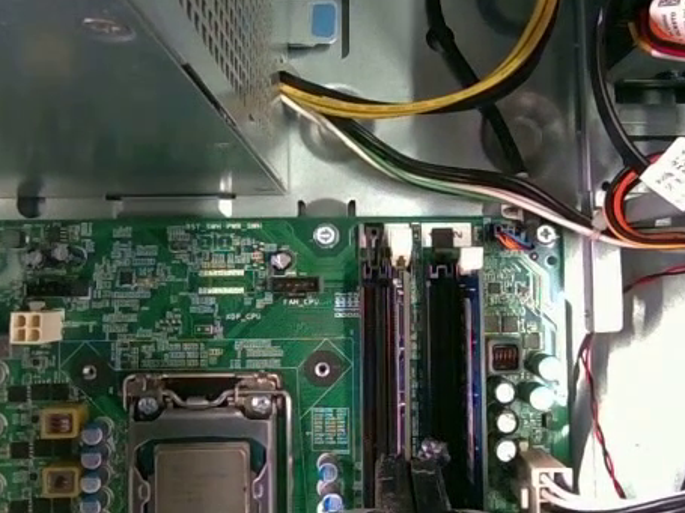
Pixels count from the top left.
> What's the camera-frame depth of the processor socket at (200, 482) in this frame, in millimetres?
Approximately 189 millimetres.
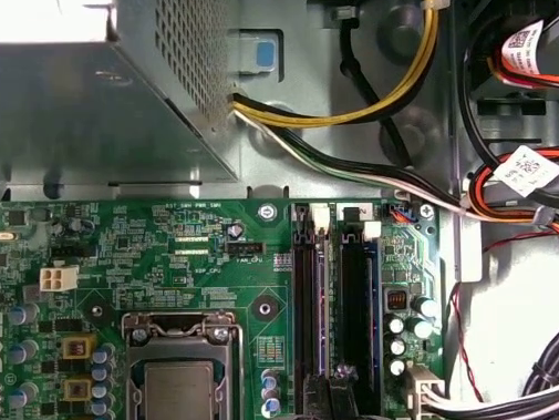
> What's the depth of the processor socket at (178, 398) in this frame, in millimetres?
Approximately 190 millimetres.
